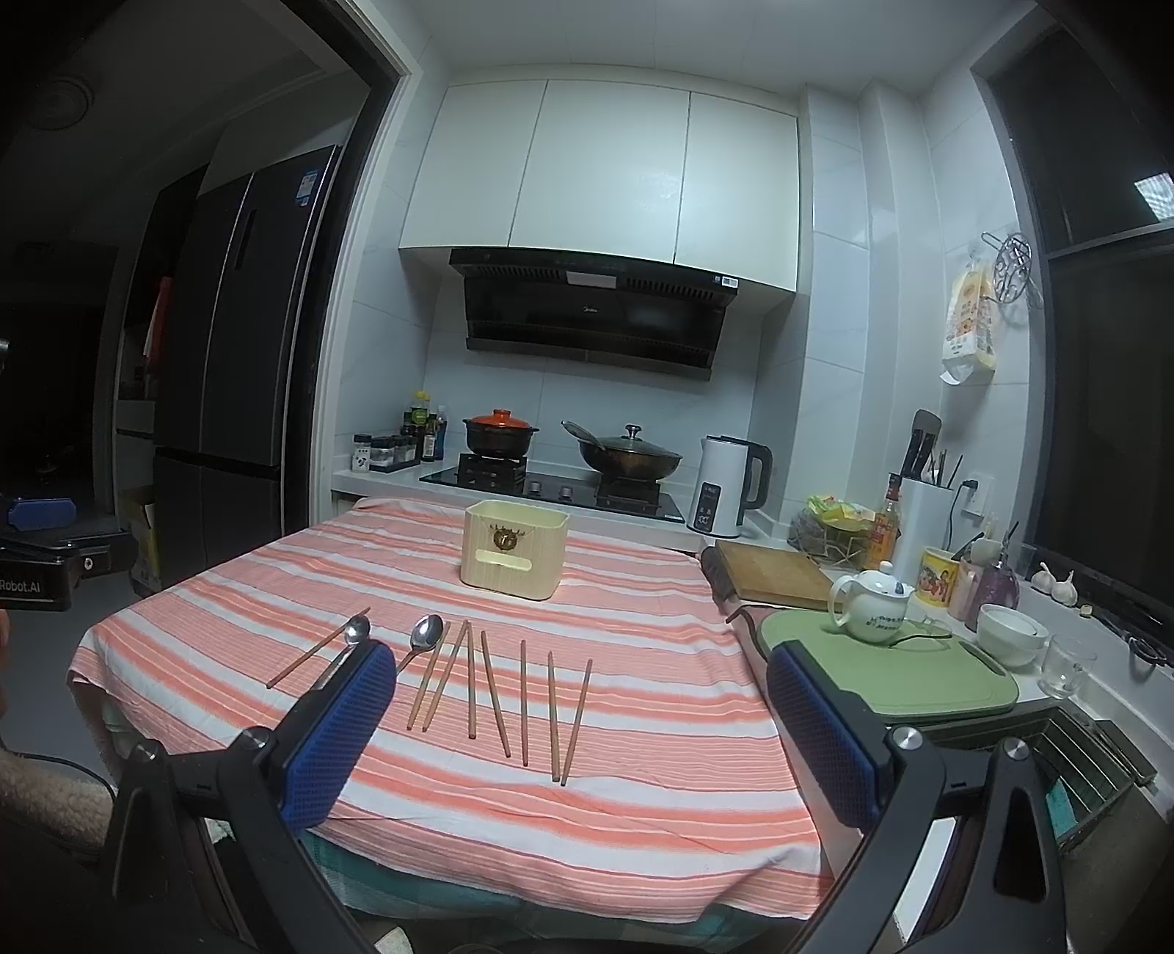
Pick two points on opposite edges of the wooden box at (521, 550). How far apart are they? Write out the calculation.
Real size ~ 16.8 cm
Opposite edges: (463, 540), (563, 558)
Apparent size = sqrt((563 - 463)**2 + (558 - 540)**2) = 102 px
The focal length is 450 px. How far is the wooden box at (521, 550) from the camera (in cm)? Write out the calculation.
Distance = focal length * real size / apparent size = 450 * 16.8 / 102 = 74.1 cm
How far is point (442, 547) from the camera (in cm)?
89.2
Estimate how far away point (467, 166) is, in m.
1.139
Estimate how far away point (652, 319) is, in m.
1.388
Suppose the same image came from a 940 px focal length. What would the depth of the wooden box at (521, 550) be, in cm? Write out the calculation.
Distance = focal length * real size / apparent size = 940 * 16.8 / 102 = 154.8 cm
